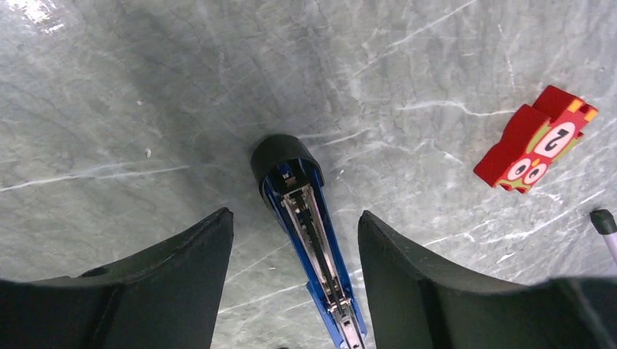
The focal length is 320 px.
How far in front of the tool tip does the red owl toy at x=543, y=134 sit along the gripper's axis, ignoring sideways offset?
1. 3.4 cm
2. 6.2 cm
2
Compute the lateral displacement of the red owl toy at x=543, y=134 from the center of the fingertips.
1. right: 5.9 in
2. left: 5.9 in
1
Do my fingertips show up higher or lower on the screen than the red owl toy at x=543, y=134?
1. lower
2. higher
1
